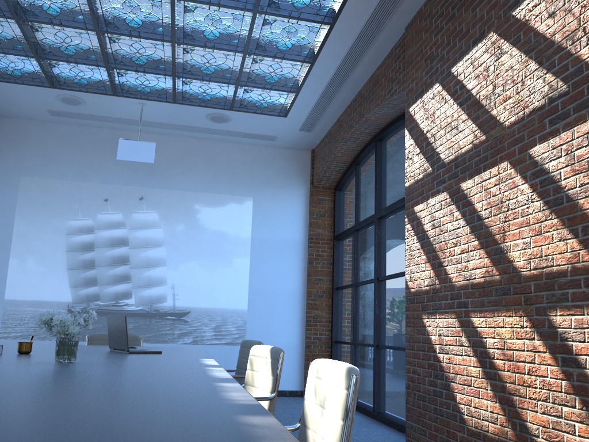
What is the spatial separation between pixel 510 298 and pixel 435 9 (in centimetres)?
269

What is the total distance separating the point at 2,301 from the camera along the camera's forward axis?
23.7 ft

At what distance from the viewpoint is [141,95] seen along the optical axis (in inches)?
267

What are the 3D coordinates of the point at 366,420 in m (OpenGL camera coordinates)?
(0.85, -2.12, -6.03)

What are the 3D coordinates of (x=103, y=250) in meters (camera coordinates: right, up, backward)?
(-2.85, -0.14, -7.62)

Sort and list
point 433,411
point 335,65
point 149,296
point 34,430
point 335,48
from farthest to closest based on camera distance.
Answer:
point 149,296, point 335,65, point 335,48, point 433,411, point 34,430

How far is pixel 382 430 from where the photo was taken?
543cm

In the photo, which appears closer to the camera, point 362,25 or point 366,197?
point 362,25

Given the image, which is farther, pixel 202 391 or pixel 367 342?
pixel 367 342

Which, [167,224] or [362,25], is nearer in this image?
[362,25]

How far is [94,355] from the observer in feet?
11.2

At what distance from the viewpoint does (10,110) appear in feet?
24.1

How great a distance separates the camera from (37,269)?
7.37 metres

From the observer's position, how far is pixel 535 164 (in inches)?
118

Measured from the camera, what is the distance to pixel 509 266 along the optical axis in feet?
10.4

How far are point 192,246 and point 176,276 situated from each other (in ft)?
1.75

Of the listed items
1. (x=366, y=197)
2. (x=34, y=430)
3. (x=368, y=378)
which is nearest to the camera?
(x=34, y=430)

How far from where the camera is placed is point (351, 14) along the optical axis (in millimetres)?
4845

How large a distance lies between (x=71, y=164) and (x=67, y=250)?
1.32m

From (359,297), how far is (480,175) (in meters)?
3.84

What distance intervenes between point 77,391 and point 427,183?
11.1ft

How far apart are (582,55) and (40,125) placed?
7.37 meters

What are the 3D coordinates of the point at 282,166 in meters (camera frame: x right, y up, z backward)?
(-0.20, 1.24, -8.45)
